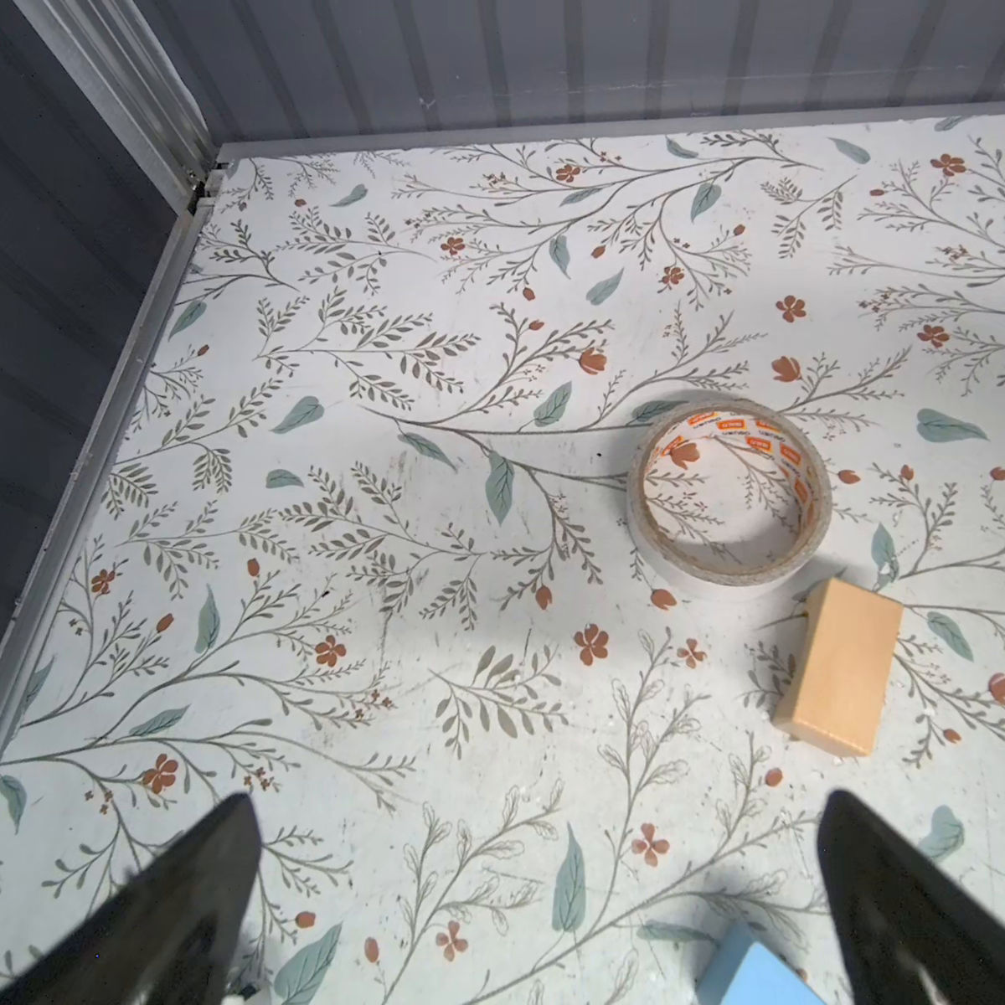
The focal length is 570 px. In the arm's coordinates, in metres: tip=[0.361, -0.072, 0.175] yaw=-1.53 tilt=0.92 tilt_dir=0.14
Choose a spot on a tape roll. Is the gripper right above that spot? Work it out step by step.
Tape roll: pixel (729, 490)
Spot straight below the gripper: (578, 809)
Gap right in the picture ≈ 0.082 m
Gap up in the picture ≈ 0.135 m
Picture right, in the arm's axes = (cos(yaw), sin(yaw)) = (cos(-1.53), sin(-1.53)) = (0.041, -0.999)
Picture up, in the arm's axes = (-sin(yaw), cos(yaw)) = (0.999, 0.041)
Move = gap right × picture right + gap up × picture up = 0.082 × (0.041, -0.999) + 0.135 × (0.999, 0.041) = (0.138, -0.076) m
Target = tip + move = (0.361, -0.072) + (0.138, -0.076) = (0.499, -0.148) m
Length of the move = √(0.138² + (-0.076)²) = 0.158 m
Lined up (within 0.02 m)? 0.158 ≥ 0.02, so no
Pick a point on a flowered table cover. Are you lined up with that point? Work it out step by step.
Flowered table cover: pixel (371, 630)
Spot straight below the gripper: (578, 809)
Gap right in the picture ≈ -0.099 m
Gap up in the picture ≈ 0.075 m
Picture right, in the arm's axes = (cos(yaw), sin(yaw)) = (cos(-1.53), sin(-1.53)) = (0.041, -0.999)
Picture up, in the arm's axes = (-sin(yaw), cos(yaw)) = (0.999, 0.041)
Move = gap right × picture right + gap up × picture up = -0.099 × (0.041, -0.999) + 0.075 × (0.999, 0.041) = (0.071, 0.102) m
Target = tip + move = (0.361, -0.072) + (0.071, 0.102) = (0.432, 0.030) m
Length of the move = √(0.071² + 0.102²) = 0.124 m
Lined up (within 0.02 m)? 0.124 ≥ 0.02, so no
